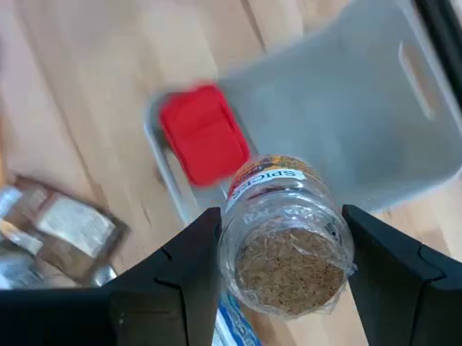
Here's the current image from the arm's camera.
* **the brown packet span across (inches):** 2.5
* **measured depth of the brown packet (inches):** 12.0
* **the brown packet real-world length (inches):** 4.5
